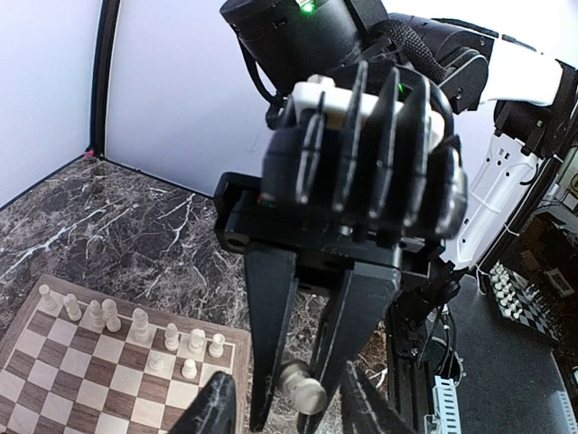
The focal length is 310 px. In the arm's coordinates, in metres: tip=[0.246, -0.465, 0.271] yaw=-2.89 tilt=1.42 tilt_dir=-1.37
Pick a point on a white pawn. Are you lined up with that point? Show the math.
White pawn: pixel (49, 302)
Spot straight below the gripper: (269, 411)
Error right in the image ≈ -0.229 m
Error up in the image ≈ 0.139 m
Image right, in the arm's axes = (cos(yaw), sin(yaw)) = (cos(-2.89), sin(-2.89)) = (-0.969, -0.249)
Image up, in the arm's axes = (-sin(yaw), cos(yaw)) = (0.249, -0.969)
Move = error right × image right + error up × image up = -0.229 × (-0.969, -0.249) + 0.139 × (0.249, -0.969) = (0.257, -0.078) m
New position = tip + move = (0.246, -0.465) + (0.257, -0.078) = (0.503, -0.543) m
Length of the move = √(0.257² + (-0.078)²) = 0.269 m
Lined up (within 0.02 m)? 0.269 ≥ 0.02, so no
